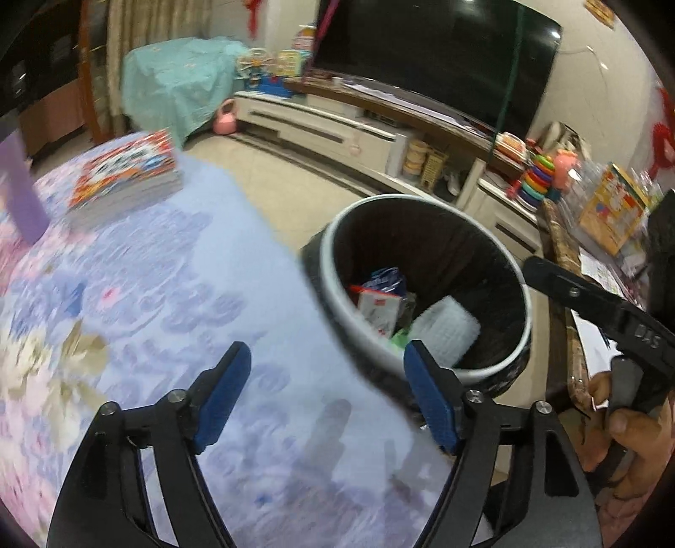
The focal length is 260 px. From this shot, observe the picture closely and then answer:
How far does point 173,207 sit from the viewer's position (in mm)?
249

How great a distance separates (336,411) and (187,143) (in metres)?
1.91

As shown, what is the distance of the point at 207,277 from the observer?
18.9 centimetres

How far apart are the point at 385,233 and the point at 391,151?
0.95 metres

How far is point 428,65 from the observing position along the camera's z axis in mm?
825

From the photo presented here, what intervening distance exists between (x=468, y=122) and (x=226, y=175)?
1.18 m

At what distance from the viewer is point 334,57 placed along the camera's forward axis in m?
1.02

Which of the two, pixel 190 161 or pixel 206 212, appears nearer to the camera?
pixel 206 212

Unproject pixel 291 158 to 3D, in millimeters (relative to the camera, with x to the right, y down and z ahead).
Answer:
(-190, -682, 1377)

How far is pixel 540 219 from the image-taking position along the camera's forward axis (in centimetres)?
54.7

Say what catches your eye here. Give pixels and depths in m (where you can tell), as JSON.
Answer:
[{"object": "flowered tablecloth", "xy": [168, 295], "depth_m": 0.175}, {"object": "bin", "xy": [426, 197]}]

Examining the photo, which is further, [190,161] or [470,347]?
[190,161]

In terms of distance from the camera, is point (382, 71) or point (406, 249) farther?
point (382, 71)

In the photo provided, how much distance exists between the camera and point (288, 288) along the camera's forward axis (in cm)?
19.1

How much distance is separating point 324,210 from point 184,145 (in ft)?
3.87

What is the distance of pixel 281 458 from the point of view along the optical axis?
0.12 meters

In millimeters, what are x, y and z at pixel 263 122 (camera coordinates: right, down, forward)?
(-382, -962, 1385)

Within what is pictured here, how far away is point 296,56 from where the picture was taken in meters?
1.15
